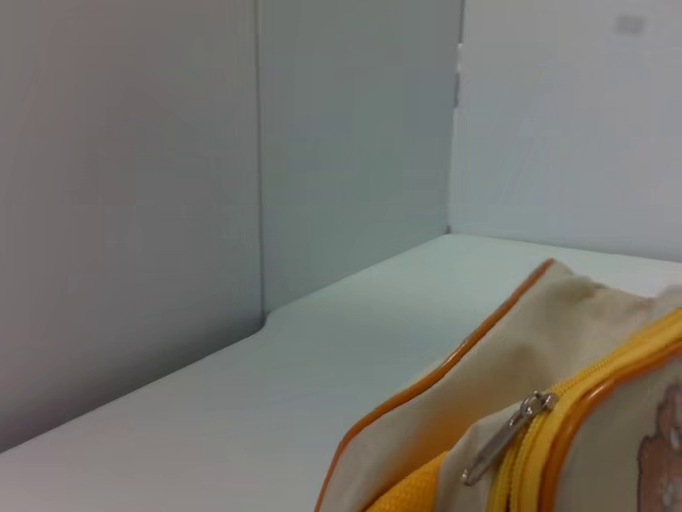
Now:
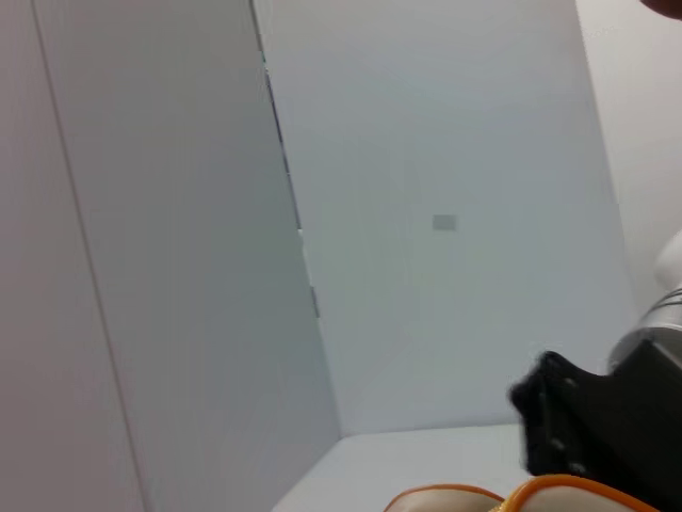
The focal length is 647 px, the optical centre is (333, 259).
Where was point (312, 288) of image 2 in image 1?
[458, 75]
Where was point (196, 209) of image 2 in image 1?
out of view
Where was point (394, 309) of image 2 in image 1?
[540, 114]
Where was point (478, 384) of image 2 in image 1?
[608, 210]
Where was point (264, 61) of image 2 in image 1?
out of view
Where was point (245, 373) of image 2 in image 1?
[373, 136]
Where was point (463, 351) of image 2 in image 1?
[602, 172]
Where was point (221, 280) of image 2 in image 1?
[371, 30]
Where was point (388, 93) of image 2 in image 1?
out of view
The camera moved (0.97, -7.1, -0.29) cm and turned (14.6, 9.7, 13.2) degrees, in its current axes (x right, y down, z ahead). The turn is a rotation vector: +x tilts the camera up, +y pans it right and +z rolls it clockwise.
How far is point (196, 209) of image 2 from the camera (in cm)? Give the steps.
Match in image 1: out of view, so can't triangulate
Estimated depth ≈ 68.1 cm
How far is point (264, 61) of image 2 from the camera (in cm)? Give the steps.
Match in image 1: out of view, so can't triangulate
Estimated depth ≈ 89.3 cm
